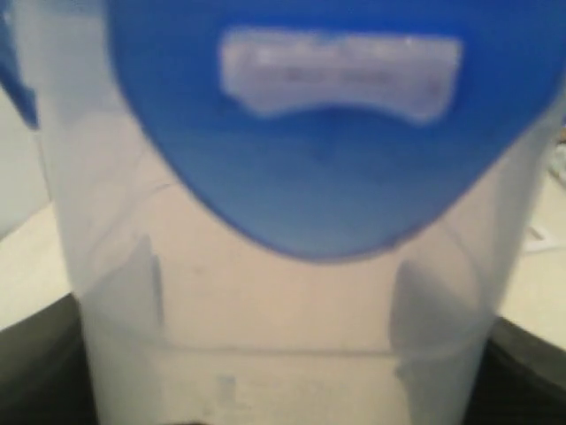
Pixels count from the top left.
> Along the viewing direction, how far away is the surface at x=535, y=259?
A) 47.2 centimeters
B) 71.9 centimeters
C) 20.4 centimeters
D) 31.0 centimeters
A
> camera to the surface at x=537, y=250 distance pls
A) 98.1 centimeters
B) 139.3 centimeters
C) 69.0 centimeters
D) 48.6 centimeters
D
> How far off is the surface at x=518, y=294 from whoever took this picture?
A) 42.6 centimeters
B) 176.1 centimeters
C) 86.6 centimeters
A
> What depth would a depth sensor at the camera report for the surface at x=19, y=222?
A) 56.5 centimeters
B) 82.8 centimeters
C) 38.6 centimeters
A
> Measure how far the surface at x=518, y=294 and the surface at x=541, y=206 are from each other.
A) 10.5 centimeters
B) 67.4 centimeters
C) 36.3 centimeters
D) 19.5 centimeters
D
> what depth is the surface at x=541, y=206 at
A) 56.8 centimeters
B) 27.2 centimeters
A
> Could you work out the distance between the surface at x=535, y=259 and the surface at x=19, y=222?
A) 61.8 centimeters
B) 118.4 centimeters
A
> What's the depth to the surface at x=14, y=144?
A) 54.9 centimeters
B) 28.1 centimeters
A
